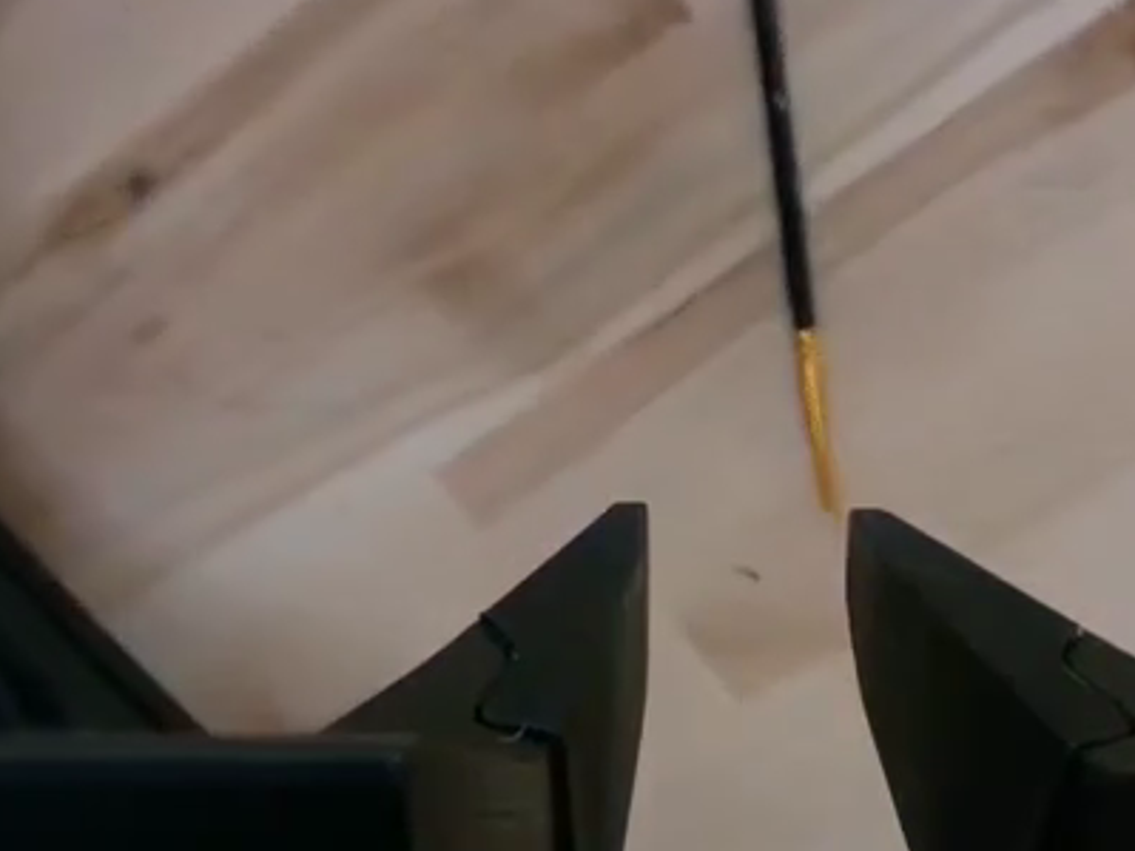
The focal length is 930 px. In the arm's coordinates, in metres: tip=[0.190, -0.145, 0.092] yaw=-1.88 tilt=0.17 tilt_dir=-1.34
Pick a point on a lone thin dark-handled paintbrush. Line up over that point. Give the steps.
Lone thin dark-handled paintbrush: at (783, 160)
Where the gripper would land: (641, 375)
Error right in the image ≈ 0.029 m
Error up in the image ≈ 0.044 m
Image right, in the arm's axes = (cos(yaw), sin(yaw)) = (cos(-1.88), sin(-1.88)) = (-0.304, -0.953)
Image up, in the arm's axes = (-sin(yaw), cos(yaw)) = (0.953, -0.304)
Move = error right * image right + error up * image up = 0.029 * (-0.304, -0.953) + 0.044 * (0.953, -0.304) = (0.033, -0.041) m
Goal = tip + move = (0.190, -0.145) + (0.033, -0.041) = (0.223, -0.186) m
Length of the move = sqrt(0.033^2 + (-0.041)^2) = 0.053 m
Lined up to begin with (within 0.02 m)? 0.053 >= 0.02, so no
